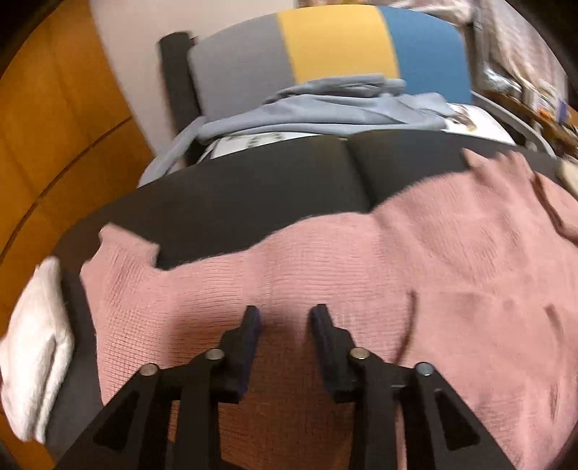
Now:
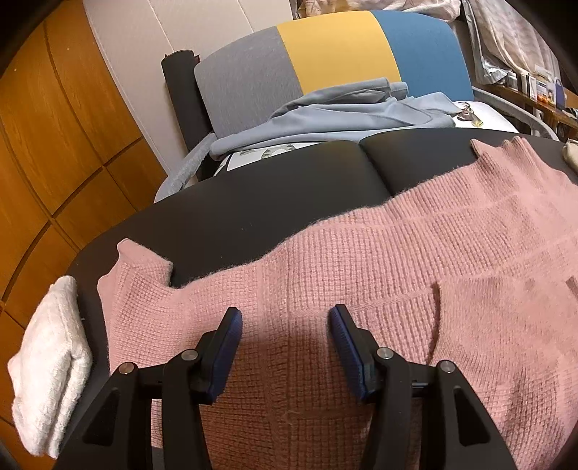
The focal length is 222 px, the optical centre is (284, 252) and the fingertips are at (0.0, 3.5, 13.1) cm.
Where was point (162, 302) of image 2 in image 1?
[149, 283]
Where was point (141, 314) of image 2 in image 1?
[129, 294]
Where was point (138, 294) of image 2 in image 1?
[127, 274]
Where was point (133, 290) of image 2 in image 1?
[123, 271]
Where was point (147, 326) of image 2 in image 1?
[134, 306]
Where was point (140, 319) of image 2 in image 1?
[128, 299]
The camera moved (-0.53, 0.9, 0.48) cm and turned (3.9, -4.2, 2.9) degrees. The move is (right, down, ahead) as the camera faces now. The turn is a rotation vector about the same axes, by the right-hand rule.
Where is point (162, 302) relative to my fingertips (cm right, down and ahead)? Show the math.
In image 1: (149, 283)
Lens distortion: too large to triangulate
Estimated depth: about 15.9 cm
Right of the camera: about -10.0 cm
Down from the camera: about 4.0 cm
Offset = (right, down, depth) - fingertips = (-10.0, 4.0, 15.9) - (0.0, 3.5, 13.1) = (-10.0, 0.5, 2.8) cm
Between the fingers? no
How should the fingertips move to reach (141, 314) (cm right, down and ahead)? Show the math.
In image 1: (129, 294)
Lens distortion: too large to triangulate
Estimated depth: about 14.4 cm
Right of the camera: about -11.2 cm
Down from the camera: about 4.8 cm
Offset = (right, down, depth) - fingertips = (-11.2, 4.8, 14.4) - (0.0, 3.5, 13.1) = (-11.2, 1.3, 1.3) cm
Between the fingers? no
